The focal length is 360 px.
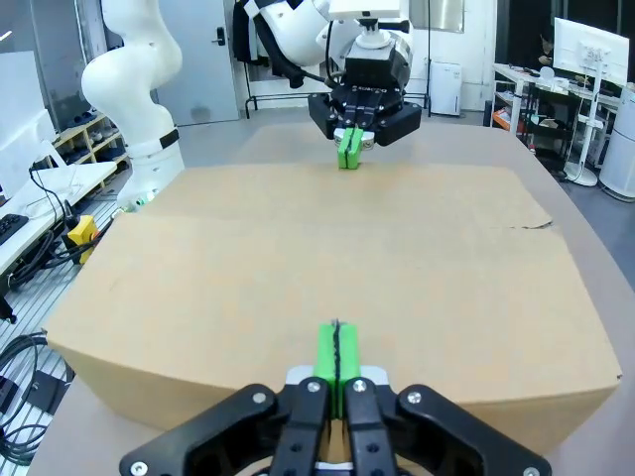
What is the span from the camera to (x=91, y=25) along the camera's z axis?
2492 mm

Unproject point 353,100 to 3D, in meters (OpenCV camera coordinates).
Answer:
(0.038, -0.155, 0.355)

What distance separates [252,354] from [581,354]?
178 millimetres

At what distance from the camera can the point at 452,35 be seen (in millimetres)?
3168

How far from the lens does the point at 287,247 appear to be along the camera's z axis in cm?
23.6

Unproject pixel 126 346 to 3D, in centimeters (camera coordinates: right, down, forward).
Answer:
(-10.9, 5.7, 17.6)

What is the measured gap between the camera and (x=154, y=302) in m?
0.201

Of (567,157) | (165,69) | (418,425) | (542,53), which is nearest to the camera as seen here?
(418,425)

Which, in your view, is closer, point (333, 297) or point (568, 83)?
point (333, 297)

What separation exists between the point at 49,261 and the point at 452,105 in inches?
149.14

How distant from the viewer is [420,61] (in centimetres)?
340.3

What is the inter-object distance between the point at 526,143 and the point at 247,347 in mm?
2840

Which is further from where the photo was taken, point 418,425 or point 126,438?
point 126,438

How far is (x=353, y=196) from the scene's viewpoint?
0.952 ft

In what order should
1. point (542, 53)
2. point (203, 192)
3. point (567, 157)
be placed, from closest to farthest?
point (203, 192) < point (567, 157) < point (542, 53)

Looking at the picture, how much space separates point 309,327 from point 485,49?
4173 mm

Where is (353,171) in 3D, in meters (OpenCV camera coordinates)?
(0.033, -0.071, 0.328)

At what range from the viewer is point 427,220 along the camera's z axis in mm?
254

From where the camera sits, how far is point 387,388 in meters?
0.107

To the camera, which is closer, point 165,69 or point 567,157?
point 165,69

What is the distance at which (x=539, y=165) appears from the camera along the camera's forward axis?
0.568 meters

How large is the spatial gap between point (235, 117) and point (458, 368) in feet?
13.010

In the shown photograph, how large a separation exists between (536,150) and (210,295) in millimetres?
2960
